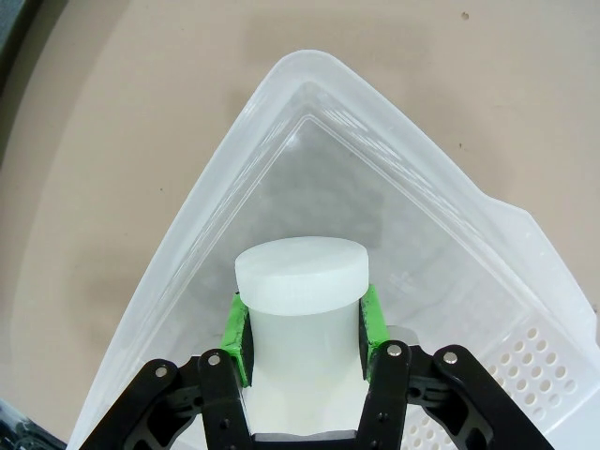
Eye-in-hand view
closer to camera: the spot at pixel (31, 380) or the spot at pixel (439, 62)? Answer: The spot at pixel (439, 62) sits closer.
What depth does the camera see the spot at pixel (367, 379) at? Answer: Roughly 0.111 metres from the viewpoint.
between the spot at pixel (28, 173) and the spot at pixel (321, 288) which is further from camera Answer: The spot at pixel (28, 173) is farther.
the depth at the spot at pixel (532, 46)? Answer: 0.119 metres.
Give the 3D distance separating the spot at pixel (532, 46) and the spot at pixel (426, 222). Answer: It's about 0.107 metres.
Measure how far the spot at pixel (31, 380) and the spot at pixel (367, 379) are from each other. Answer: Roughly 0.309 metres.
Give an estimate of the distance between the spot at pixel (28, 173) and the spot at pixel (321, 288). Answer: I'd say 0.171 metres.
